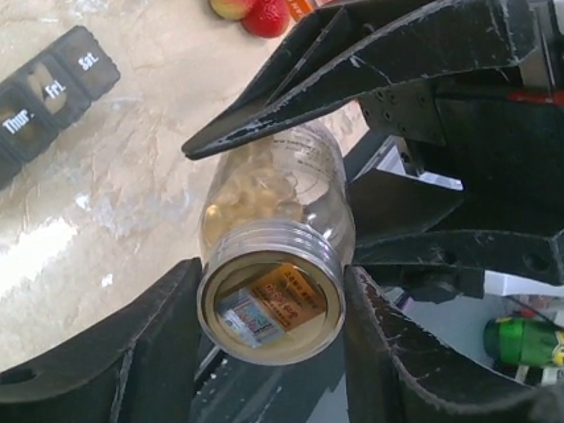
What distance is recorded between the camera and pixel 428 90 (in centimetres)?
18.2

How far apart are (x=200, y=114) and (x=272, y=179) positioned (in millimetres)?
258

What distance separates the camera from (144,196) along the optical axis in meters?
0.359

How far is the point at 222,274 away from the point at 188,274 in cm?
1.0

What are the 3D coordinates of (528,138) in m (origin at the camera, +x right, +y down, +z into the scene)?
(0.077, -0.023, 0.157)

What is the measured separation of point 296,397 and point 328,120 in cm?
26.5

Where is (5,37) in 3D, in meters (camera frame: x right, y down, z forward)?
(-0.158, -0.099, 0.293)

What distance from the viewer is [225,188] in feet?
0.533

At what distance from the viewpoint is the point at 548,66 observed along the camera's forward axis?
0.143 metres

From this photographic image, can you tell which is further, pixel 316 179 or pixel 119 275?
pixel 119 275

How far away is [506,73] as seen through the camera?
0.519ft

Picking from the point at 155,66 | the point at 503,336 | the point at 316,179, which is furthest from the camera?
the point at 503,336

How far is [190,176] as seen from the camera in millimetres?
390

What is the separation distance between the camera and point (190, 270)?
0.453ft

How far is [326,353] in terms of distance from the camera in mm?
84

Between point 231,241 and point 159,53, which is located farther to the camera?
point 159,53

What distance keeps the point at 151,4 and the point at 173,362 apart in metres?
0.344

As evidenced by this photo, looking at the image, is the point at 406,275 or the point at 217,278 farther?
the point at 406,275

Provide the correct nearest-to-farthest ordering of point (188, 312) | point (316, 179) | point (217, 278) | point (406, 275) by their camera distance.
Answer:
point (188, 312), point (217, 278), point (316, 179), point (406, 275)

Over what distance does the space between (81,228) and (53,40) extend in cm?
11.7

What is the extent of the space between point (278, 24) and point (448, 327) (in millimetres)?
470

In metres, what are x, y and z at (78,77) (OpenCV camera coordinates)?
(-0.119, -0.079, 0.301)

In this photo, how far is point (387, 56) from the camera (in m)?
0.152
